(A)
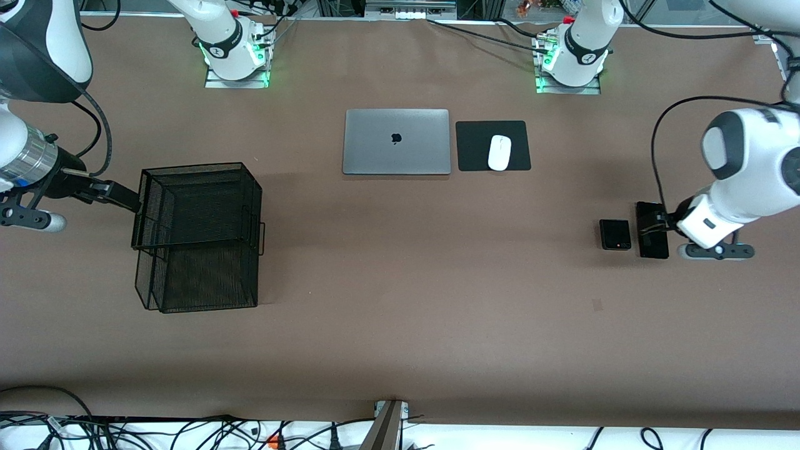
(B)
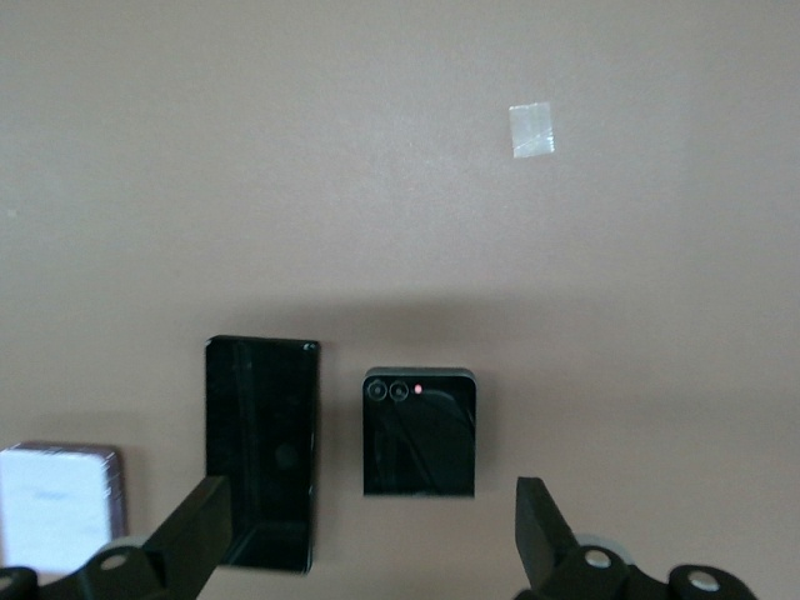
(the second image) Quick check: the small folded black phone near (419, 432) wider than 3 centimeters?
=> Yep
